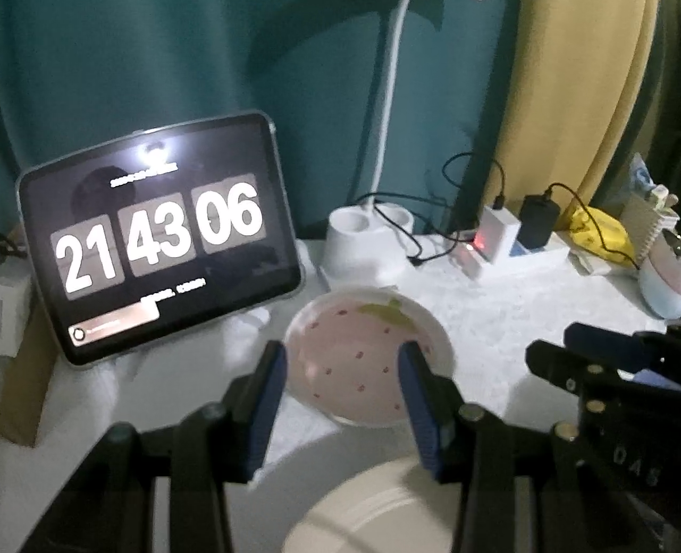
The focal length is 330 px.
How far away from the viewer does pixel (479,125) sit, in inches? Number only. 14.2
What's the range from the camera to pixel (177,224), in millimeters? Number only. 248
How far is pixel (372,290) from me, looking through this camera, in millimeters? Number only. 265
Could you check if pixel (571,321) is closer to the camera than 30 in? yes
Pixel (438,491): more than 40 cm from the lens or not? no
